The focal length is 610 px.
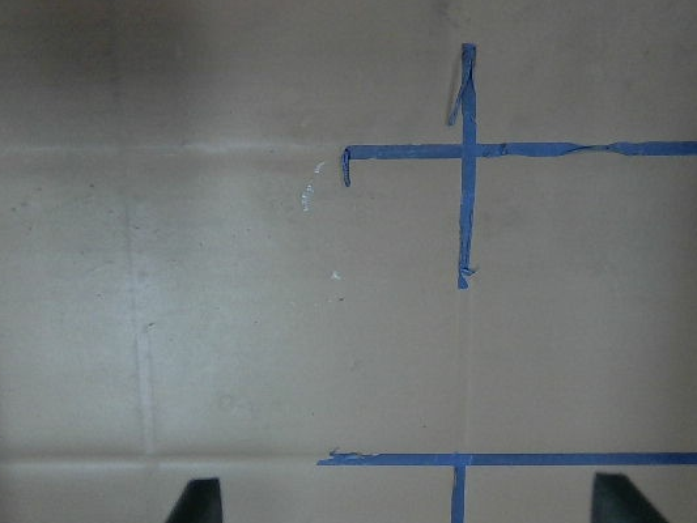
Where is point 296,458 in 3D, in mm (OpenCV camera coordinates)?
(-42, 158, 485)

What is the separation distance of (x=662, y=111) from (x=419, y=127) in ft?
0.568

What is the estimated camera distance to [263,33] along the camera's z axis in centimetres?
42.8

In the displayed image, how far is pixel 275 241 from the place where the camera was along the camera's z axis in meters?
0.454

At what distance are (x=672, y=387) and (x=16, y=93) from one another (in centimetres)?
53.8

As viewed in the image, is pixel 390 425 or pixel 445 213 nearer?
pixel 445 213

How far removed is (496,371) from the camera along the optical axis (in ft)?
1.535

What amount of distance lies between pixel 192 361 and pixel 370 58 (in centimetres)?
26.3

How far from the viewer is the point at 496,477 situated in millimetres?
484

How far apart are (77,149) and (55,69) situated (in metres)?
0.057

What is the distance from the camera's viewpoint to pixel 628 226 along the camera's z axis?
1.460 feet

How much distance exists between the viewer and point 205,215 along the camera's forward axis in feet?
1.485

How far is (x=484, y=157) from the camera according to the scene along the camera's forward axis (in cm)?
43.9

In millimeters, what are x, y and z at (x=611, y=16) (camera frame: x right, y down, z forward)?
(182, -170, 420)

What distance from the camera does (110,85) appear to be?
1.436ft

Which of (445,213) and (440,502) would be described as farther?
(440,502)

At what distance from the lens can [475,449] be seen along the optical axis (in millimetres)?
480

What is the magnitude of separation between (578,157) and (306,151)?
0.645ft

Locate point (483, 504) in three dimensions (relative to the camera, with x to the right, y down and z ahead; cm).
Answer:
(10.9, 19.7, 48.8)

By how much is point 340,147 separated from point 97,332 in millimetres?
235
